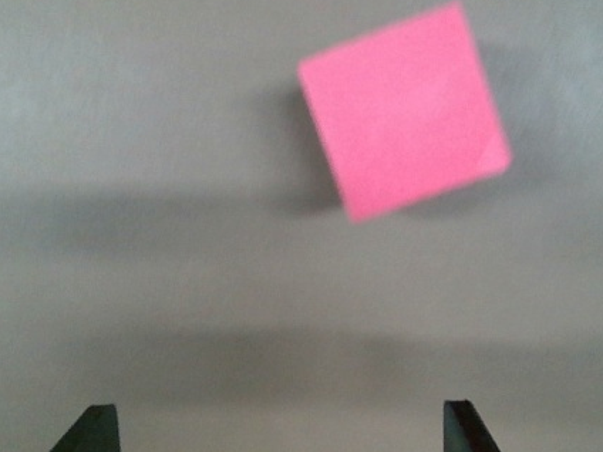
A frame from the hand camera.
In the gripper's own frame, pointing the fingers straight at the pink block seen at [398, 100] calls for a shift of 4 centimetres right and 9 centimetres up.
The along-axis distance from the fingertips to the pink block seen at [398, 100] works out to 4 centimetres.
